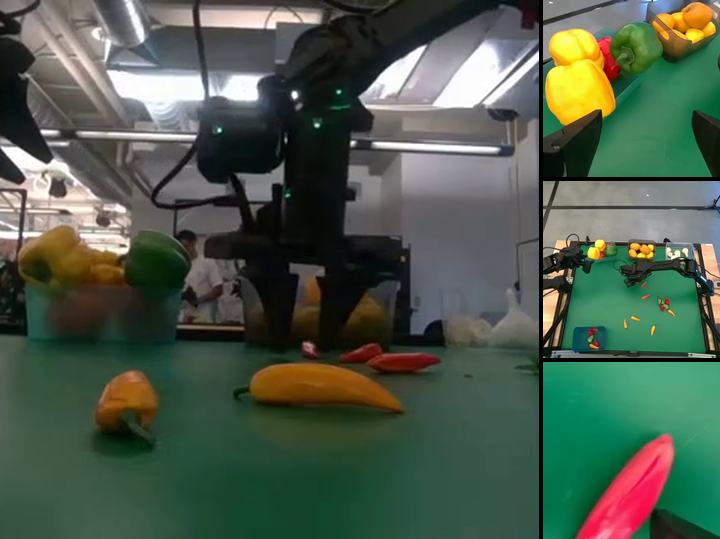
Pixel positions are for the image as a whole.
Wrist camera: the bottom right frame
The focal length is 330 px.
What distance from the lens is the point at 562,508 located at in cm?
11.7

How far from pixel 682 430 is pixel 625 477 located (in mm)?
26

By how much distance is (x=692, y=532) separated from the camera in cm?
9.0

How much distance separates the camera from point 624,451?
0.118m

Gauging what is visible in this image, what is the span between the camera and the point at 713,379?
0.121 meters

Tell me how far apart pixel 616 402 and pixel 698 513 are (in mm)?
50

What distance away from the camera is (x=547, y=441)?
111 millimetres

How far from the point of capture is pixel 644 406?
0.384 feet

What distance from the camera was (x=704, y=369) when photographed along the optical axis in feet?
0.392

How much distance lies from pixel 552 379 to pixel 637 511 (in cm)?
5.2

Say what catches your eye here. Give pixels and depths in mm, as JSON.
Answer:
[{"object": "red chilli", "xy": [619, 512], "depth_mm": 111}]

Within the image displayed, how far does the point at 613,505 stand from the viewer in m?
0.110

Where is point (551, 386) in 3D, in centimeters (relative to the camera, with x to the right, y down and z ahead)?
(-2.6, -2.1, 10.8)

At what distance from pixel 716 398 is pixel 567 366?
0.051 m

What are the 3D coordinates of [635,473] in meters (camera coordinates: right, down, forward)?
(0.001, 0.007, 0.111)
